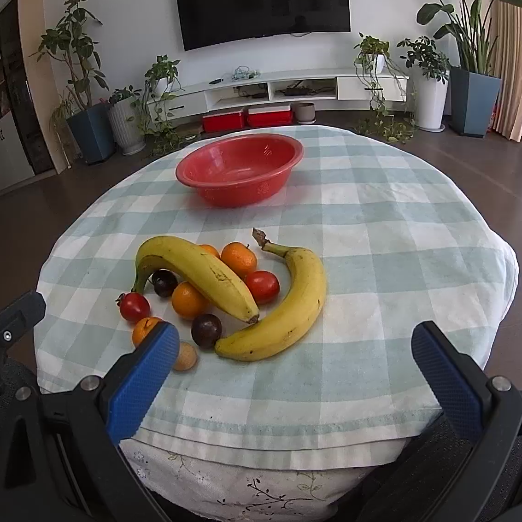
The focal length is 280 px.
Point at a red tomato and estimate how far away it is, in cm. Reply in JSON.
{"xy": [264, 285], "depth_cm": 25.4}
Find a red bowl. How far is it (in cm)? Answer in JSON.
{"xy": [243, 169], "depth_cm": 48.2}
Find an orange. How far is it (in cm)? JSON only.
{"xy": [187, 300], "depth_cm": 24.0}
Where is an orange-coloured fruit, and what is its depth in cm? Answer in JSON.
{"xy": [143, 323], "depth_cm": 21.7}
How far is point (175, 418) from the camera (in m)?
0.173
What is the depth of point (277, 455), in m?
0.150
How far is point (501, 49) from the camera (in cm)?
145.8
